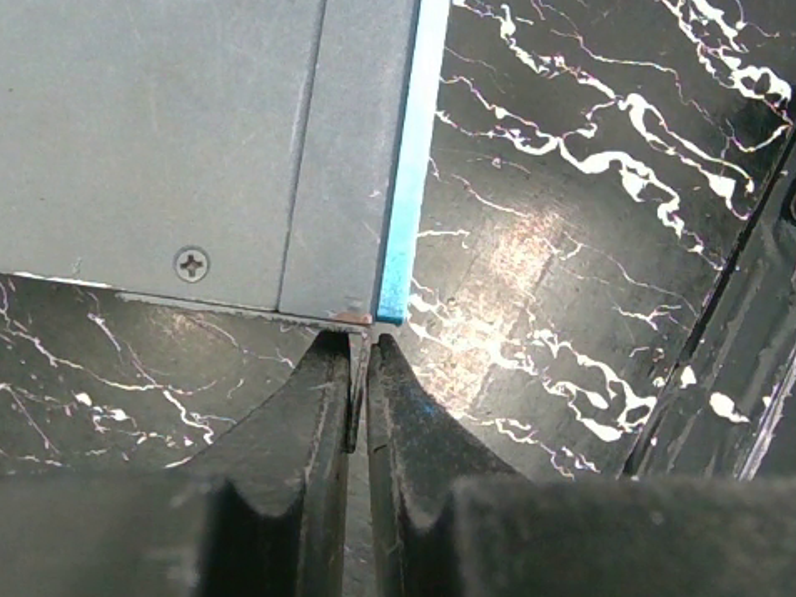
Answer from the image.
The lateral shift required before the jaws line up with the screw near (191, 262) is 25 millimeters to the left.
